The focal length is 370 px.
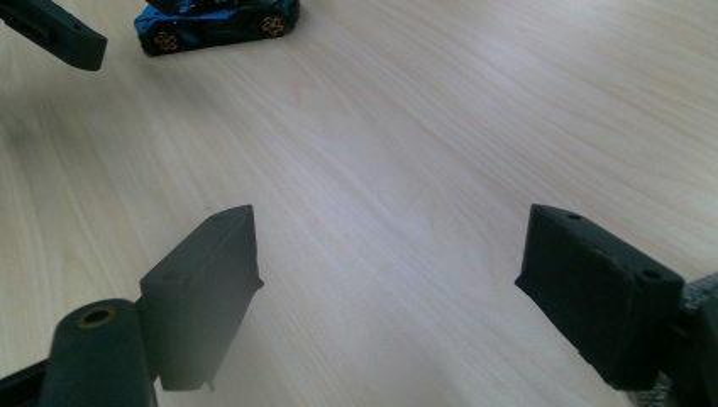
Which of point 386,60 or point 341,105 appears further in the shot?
point 386,60

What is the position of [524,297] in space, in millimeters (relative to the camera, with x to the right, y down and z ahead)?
(80, 46, 177)

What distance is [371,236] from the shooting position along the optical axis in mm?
201

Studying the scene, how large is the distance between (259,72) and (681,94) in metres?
0.295

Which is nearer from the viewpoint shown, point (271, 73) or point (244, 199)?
point (244, 199)

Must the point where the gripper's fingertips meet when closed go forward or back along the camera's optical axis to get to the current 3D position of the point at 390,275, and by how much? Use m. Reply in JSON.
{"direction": "forward", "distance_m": 0.076}

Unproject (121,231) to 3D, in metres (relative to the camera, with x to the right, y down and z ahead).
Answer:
(-0.141, 0.017, 0.217)

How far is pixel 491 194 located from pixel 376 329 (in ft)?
0.329

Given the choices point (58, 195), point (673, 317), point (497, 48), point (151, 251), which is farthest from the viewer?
point (497, 48)

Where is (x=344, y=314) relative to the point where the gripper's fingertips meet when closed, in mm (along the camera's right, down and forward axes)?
(-16, 48, 67)

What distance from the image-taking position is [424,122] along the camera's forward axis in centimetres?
24.4

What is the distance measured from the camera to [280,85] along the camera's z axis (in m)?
0.276

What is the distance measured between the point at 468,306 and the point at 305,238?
91 millimetres

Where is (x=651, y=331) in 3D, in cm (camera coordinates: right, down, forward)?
(5.3, 2.3, 6.6)

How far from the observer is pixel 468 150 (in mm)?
229

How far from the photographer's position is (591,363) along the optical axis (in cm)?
7.5

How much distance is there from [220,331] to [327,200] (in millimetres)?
143

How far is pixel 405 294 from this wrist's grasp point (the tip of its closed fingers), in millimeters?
81

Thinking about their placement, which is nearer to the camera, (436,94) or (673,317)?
(673,317)

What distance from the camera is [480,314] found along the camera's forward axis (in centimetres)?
17.4

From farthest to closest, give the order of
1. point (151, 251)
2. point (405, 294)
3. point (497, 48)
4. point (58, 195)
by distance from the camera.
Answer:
point (497, 48) → point (58, 195) → point (151, 251) → point (405, 294)

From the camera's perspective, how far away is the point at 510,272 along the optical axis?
7.25 inches

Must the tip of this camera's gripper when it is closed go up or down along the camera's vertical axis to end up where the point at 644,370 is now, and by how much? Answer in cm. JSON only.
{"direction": "down", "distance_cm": 2.5}

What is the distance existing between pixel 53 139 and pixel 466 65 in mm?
308

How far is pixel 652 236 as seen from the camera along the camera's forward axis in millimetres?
188

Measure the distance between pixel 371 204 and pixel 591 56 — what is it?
0.203 metres

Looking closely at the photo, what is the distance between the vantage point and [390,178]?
0.725 ft
